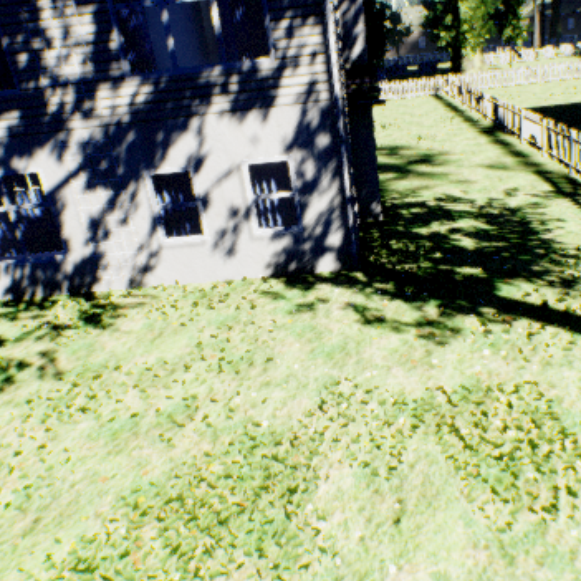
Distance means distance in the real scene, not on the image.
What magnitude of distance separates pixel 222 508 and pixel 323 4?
8.04 meters

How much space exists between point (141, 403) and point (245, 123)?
5414 mm

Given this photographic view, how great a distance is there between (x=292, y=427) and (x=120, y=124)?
273 inches

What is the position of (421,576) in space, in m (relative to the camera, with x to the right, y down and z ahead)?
(1.19, 2.54, 4.93)

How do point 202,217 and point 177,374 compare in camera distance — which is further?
point 202,217

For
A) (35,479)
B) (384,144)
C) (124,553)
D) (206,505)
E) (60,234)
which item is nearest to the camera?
(124,553)

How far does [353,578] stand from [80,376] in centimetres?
565

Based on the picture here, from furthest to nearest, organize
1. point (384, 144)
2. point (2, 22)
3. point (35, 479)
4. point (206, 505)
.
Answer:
1. point (384, 144)
2. point (2, 22)
3. point (35, 479)
4. point (206, 505)

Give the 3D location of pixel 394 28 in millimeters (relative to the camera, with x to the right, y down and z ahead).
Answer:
(15477, -38687, 73911)

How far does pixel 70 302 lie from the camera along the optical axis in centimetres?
1186

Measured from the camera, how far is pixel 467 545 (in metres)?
5.11

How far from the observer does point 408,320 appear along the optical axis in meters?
8.95

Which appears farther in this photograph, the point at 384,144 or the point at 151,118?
the point at 384,144

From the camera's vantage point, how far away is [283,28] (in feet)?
30.4

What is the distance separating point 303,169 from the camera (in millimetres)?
10365

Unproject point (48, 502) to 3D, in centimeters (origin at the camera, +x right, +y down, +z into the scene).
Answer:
(-274, 239, 659)

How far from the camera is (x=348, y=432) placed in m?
6.75

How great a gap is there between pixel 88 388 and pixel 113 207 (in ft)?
13.6

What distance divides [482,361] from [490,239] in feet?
15.9

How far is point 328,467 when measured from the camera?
6.30 m

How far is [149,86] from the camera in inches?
394

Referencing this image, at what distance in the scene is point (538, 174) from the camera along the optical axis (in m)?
15.5

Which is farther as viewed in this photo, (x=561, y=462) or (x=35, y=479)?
(x=35, y=479)
